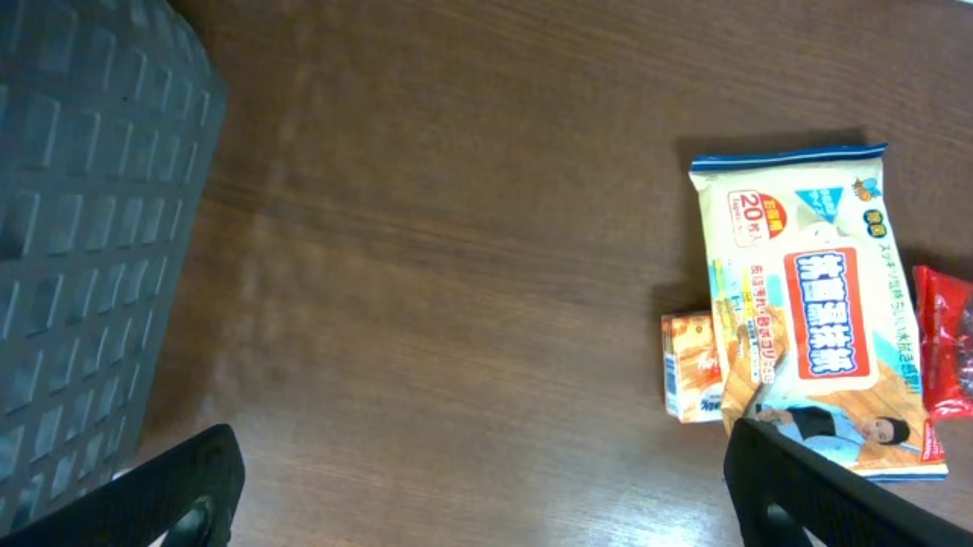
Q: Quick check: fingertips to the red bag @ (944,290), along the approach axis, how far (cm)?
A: 23
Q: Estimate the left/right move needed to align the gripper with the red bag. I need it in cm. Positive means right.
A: 32
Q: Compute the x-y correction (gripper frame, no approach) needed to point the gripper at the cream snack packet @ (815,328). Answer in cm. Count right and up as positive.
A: (21, -10)
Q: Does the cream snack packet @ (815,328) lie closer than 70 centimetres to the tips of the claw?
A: Yes
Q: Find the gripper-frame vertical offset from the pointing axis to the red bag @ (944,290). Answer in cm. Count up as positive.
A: -9
